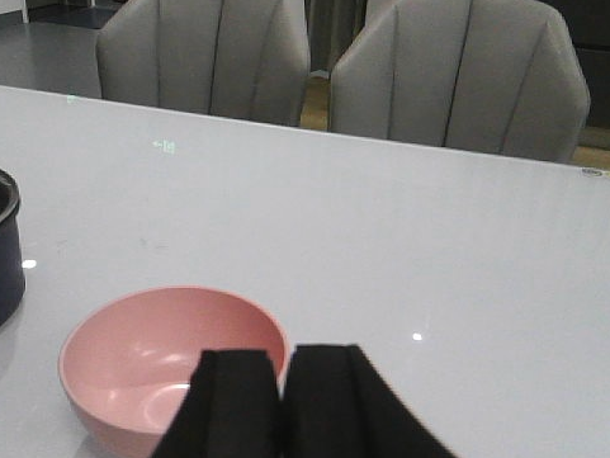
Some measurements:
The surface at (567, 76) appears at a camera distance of 1157mm.
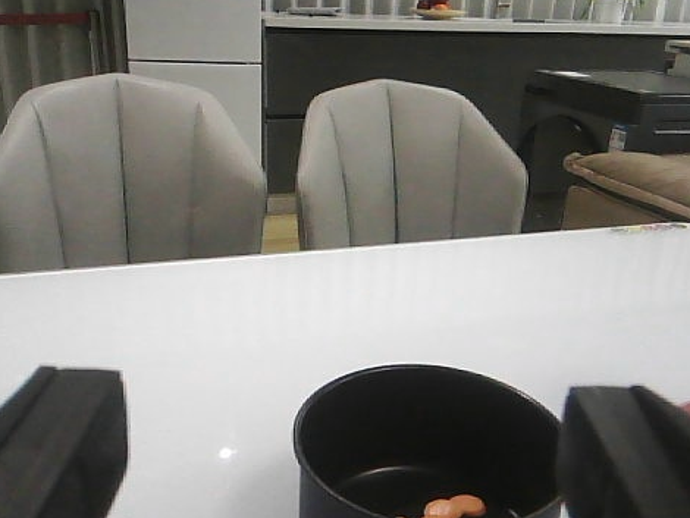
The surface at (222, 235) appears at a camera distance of 1343mm.
